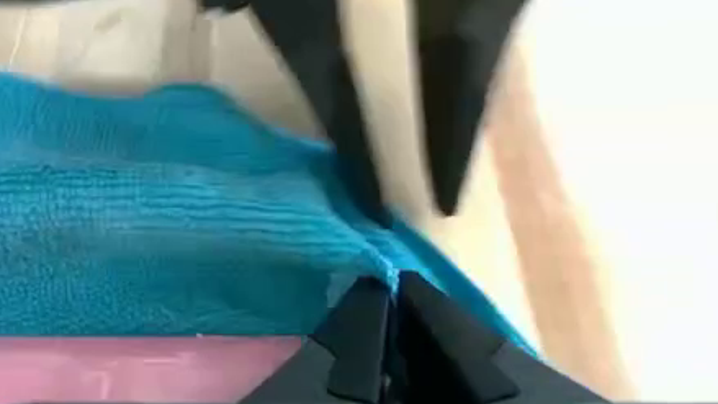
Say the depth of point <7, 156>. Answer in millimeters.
133 mm
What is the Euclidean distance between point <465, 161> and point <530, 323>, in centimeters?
5.7 cm
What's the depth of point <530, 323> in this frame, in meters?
0.163 m
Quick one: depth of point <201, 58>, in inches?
6.8 in
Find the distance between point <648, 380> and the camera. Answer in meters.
0.164 m
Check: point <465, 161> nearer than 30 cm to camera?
Yes
